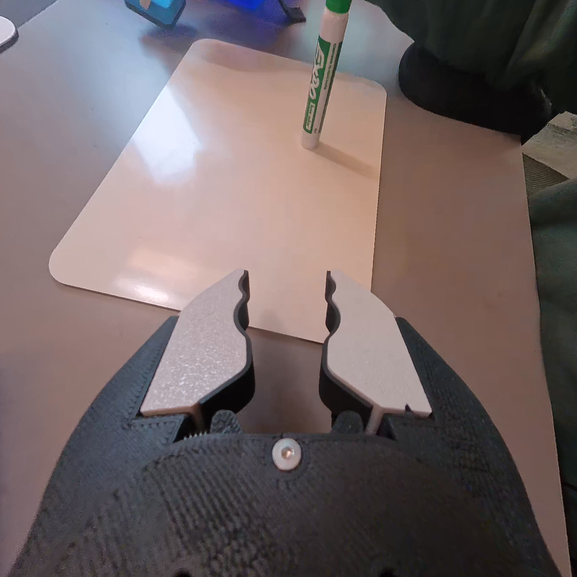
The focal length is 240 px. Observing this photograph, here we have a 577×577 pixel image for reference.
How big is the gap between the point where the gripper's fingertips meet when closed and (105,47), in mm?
338

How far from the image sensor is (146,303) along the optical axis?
0.167 meters

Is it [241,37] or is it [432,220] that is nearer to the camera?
[432,220]

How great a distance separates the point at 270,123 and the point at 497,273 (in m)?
0.255

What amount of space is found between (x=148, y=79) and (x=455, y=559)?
0.374m

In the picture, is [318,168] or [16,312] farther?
[318,168]

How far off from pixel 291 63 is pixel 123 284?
311 mm

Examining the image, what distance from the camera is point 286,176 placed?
0.222 m

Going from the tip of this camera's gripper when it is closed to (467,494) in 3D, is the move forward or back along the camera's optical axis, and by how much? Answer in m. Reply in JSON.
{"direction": "back", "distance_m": 0.097}

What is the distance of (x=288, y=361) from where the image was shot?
16.5 centimetres

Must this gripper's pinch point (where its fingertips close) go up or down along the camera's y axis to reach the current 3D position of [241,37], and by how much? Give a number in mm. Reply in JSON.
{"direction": "up", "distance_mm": 298}

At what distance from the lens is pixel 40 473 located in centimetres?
12.8

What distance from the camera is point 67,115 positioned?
0.719 ft

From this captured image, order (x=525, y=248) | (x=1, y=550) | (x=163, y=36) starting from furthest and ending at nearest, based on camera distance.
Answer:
1. (x=163, y=36)
2. (x=525, y=248)
3. (x=1, y=550)

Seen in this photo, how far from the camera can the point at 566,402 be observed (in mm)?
169

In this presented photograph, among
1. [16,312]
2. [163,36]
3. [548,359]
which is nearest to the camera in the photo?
[16,312]

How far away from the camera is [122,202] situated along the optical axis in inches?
7.58

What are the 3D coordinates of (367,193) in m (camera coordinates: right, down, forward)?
(0.074, -0.089, 0.227)

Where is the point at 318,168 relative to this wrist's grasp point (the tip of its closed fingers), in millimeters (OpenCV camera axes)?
(29, -106, 86)

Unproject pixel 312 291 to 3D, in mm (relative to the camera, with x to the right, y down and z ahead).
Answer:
(19, 2, 184)

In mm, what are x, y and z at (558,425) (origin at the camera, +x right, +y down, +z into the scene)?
(191, 97, 172)

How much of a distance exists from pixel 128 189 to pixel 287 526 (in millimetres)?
236

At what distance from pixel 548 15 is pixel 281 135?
25.0 centimetres

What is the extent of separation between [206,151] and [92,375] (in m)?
0.198

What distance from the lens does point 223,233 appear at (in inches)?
7.61

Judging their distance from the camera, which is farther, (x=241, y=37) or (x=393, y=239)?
(x=241, y=37)

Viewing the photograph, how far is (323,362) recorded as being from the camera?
7.5 centimetres
